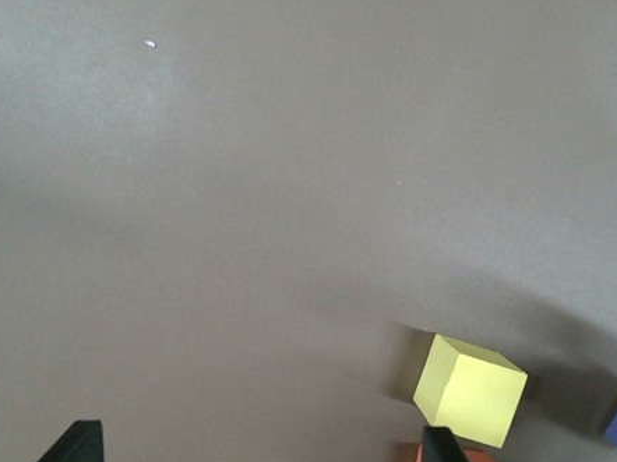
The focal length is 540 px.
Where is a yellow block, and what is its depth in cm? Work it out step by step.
Pixel: (471, 390)
Edge pixels: (420, 375), (517, 408)
Size in pixels = √((517 - 420)² + (408 - 375)²) = 102 px
Real size ≈ 8.1 cm
Distance = focal length × real size / size in pixels = 540 × 8.1 / 102 = 42.9 cm
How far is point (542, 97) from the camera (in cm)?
45.8
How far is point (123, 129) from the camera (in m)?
0.44
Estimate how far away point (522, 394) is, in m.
0.49
